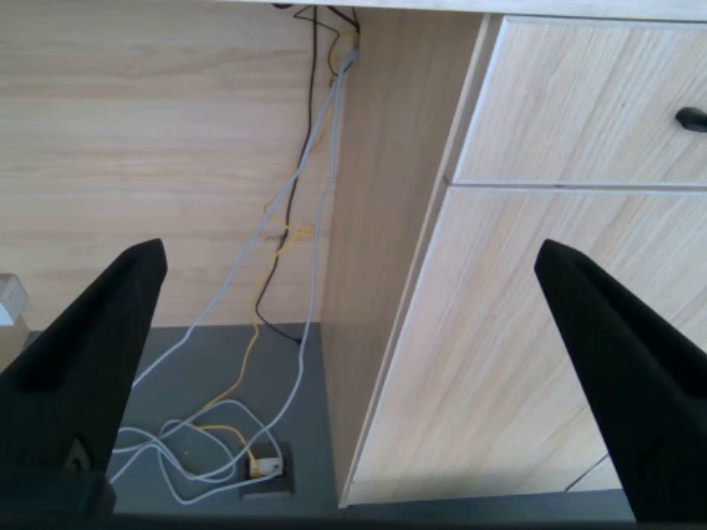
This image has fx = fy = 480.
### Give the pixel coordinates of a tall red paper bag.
The camera can't see the tall red paper bag from here.

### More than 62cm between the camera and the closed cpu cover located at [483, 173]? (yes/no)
I can't find the closed cpu cover in this picture.

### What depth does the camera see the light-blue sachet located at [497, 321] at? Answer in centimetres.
This photo doesn't show any light-blue sachet.

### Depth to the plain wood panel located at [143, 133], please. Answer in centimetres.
It's 89.3cm away.

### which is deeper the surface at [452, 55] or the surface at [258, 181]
The surface at [258, 181].

